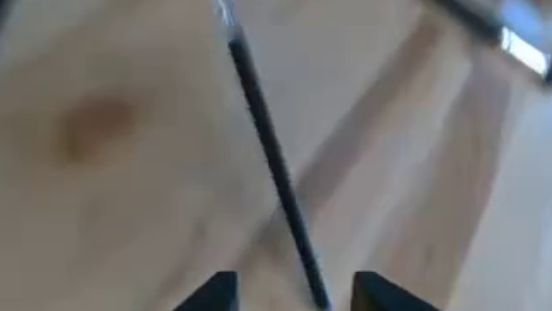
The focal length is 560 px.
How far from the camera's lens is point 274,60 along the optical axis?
0.826ft

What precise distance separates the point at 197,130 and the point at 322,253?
0.222 ft

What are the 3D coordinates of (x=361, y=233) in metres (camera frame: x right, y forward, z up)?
(0.036, 0.234, -0.033)

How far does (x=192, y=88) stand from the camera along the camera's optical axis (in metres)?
0.218

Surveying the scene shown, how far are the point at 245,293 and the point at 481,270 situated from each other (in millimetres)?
135

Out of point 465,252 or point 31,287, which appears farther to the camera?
point 465,252

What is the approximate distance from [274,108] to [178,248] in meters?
0.082

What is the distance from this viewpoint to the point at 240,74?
23.5 cm

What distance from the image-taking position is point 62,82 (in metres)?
0.186

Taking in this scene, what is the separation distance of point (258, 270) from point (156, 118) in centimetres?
6.6

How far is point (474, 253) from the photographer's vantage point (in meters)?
0.271

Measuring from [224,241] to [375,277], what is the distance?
0.098 meters

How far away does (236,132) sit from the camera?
22.0 cm

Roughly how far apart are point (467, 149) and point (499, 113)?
0.054 meters

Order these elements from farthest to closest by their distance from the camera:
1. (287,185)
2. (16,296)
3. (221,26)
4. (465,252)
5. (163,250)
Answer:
(465,252)
(221,26)
(287,185)
(163,250)
(16,296)

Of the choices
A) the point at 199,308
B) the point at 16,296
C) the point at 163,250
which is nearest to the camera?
the point at 199,308

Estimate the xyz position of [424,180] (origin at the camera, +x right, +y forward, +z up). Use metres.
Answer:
(0.072, 0.275, -0.012)

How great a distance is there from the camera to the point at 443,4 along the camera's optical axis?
1.203 ft

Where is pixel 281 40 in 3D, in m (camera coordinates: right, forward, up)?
(0.002, 0.261, 0.053)

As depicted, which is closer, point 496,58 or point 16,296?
point 16,296

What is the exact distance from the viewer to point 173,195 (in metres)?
0.190

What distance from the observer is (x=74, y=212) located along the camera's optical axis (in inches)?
6.60
